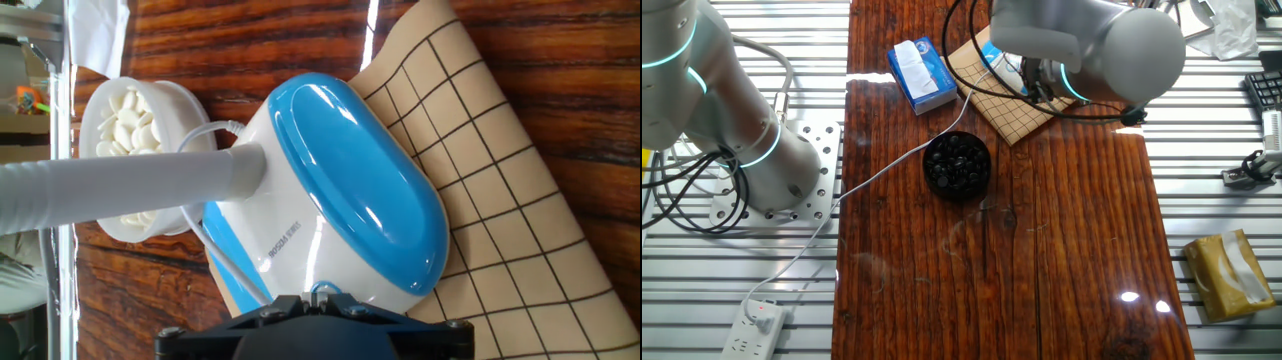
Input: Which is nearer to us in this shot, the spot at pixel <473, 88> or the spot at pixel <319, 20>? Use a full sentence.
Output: Of the spot at pixel <473, 88> and the spot at pixel <319, 20>, the camera is closer to the spot at pixel <473, 88>.
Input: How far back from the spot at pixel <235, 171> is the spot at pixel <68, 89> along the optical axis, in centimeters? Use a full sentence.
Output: Measured from the camera, the spot at pixel <68, 89> sits behind the spot at pixel <235, 171> by 24.4 cm.
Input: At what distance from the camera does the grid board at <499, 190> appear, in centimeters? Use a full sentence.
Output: The grid board at <499, 190> is at a depth of 21.1 cm.
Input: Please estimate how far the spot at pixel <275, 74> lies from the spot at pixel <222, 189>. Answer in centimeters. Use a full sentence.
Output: Between the spot at pixel <275, 74> and the spot at pixel <222, 189>, the distance is 9.8 cm.
